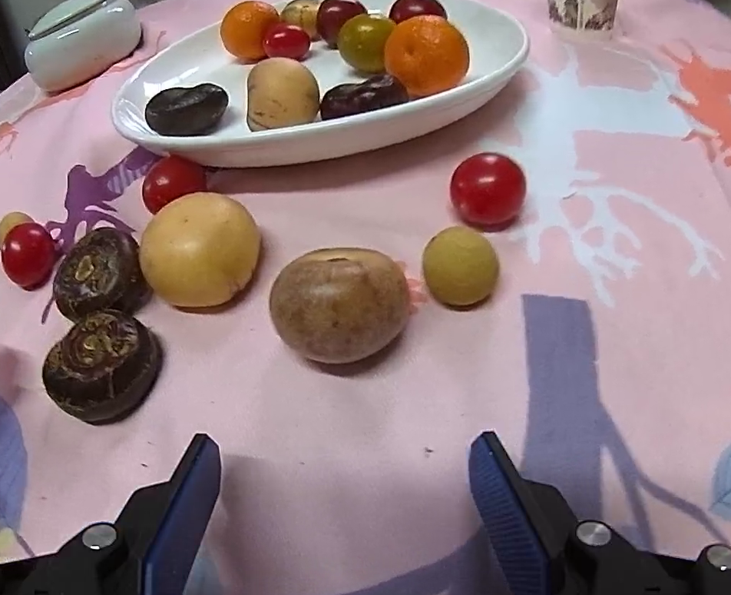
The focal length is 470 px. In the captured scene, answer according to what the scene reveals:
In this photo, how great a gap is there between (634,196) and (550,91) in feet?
0.322

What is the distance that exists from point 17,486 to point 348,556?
0.124 metres

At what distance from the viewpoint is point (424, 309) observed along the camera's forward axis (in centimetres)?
15.5

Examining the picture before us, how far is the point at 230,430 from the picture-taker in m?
0.136

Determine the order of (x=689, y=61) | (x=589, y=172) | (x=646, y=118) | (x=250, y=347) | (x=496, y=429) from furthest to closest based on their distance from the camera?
(x=689, y=61)
(x=646, y=118)
(x=589, y=172)
(x=250, y=347)
(x=496, y=429)

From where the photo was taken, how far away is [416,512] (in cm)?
11.4

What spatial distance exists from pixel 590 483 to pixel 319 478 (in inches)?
2.95

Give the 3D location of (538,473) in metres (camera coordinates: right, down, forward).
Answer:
(0.047, 0.047, 0.115)

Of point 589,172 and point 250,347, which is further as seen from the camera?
point 589,172

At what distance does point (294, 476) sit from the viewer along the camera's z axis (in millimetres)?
124

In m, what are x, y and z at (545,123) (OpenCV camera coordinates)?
(0.093, -0.090, 0.219)

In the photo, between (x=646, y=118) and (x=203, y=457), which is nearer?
(x=203, y=457)

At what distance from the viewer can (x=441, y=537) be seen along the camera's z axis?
0.108 m

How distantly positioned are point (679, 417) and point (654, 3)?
46.7cm

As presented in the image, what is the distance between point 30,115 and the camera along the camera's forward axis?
0.368m

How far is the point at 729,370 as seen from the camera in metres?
0.120

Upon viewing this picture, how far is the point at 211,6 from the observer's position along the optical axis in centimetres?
46.1

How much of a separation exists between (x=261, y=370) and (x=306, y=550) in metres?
0.060

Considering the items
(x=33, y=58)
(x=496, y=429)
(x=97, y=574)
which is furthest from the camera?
(x=33, y=58)

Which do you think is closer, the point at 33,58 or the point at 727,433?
the point at 727,433

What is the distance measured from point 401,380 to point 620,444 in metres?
0.069

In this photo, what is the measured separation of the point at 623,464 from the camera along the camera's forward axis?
11.1 centimetres

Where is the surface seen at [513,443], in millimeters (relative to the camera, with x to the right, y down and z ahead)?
(41, 40, 122)
